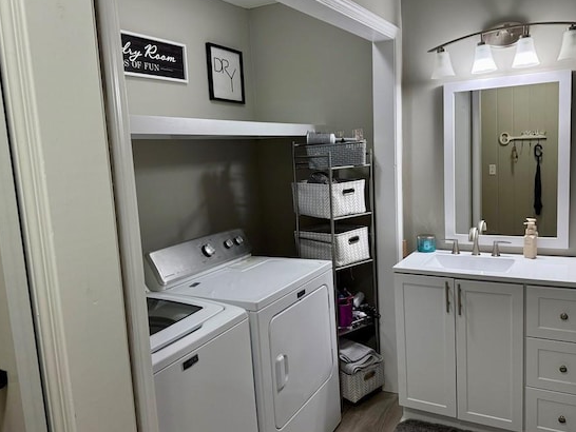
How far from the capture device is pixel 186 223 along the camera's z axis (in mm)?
2741

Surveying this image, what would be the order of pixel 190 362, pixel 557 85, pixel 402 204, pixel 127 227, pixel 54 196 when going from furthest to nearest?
pixel 402 204
pixel 557 85
pixel 190 362
pixel 127 227
pixel 54 196

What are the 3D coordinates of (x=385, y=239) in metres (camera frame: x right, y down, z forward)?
(0.59, 0.14, 2.89)

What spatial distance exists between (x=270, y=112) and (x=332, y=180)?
84cm

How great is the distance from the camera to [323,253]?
2.77 metres

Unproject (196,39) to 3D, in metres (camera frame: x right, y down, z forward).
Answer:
(-0.54, -1.04, 2.84)

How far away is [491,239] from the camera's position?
276 cm

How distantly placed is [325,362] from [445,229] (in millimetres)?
1086

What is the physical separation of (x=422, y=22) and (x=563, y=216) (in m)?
1.35

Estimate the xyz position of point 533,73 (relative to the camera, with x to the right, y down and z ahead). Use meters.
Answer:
(1.30, -0.76, 2.52)

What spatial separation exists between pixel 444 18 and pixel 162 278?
2.11m

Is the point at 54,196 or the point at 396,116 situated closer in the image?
the point at 54,196

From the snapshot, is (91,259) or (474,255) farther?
(474,255)

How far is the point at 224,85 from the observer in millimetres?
3047

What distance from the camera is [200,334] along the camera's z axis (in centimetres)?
173

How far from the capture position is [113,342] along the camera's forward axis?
1141mm

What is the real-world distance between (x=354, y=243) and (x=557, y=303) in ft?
3.53

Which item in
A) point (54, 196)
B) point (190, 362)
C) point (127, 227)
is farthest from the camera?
point (190, 362)

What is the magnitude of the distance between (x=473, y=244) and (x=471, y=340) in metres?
0.60

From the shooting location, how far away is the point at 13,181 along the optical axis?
3.29 ft

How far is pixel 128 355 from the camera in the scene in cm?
119

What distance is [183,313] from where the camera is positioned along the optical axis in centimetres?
199
